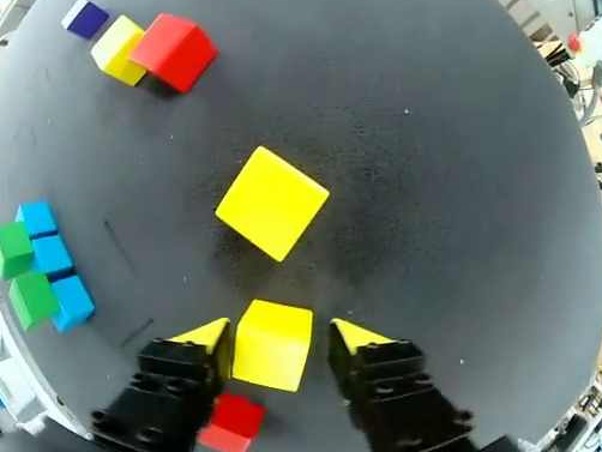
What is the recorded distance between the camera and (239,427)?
4.24 inches

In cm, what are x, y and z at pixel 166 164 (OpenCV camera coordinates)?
(-7.1, -3.3, 11.8)

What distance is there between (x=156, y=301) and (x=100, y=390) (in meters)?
0.163

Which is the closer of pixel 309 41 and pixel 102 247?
pixel 309 41

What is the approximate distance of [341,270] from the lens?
11.7 cm

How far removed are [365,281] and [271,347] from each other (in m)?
0.053

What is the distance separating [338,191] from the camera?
11.3 cm

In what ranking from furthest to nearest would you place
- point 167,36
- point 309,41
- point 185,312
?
point 185,312
point 309,41
point 167,36

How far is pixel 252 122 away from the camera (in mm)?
112

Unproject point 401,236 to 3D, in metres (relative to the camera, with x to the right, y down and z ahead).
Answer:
(0.047, 0.005, 0.112)

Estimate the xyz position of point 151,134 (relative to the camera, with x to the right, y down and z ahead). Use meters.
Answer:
(-0.082, -0.051, 0.116)

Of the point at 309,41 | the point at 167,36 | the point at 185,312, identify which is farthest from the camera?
the point at 185,312

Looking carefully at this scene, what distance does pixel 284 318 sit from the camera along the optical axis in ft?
0.350

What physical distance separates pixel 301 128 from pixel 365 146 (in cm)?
3.0

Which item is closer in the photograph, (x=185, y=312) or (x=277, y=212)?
(x=277, y=212)

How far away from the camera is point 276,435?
0.133 metres

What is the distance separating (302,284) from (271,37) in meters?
0.129

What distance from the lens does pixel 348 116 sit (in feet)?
0.355

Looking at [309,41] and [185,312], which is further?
[185,312]

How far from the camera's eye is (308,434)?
0.427 ft

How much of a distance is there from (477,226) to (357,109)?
0.278 feet

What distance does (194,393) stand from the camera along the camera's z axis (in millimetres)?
62

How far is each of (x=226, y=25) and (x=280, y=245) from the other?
12.7 cm
